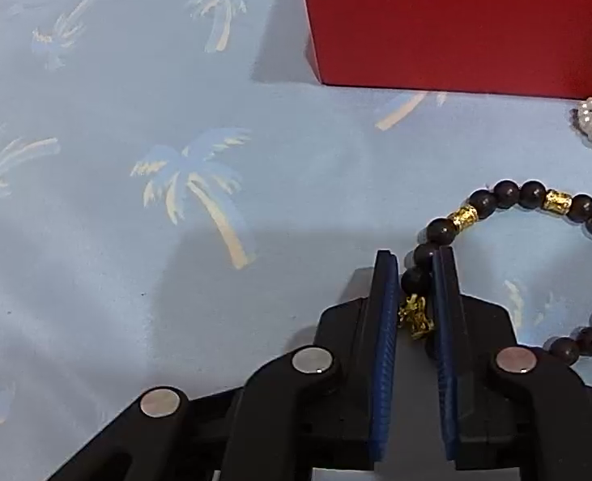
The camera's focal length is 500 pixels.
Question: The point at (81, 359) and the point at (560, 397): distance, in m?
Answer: about 0.122 meters

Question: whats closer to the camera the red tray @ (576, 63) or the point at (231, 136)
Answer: the red tray @ (576, 63)

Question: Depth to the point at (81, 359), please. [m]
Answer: about 0.133 meters

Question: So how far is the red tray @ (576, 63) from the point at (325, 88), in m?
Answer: about 0.086 meters

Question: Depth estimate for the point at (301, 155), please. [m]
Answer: about 0.154 meters

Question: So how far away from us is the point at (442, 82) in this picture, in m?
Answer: about 0.153 meters

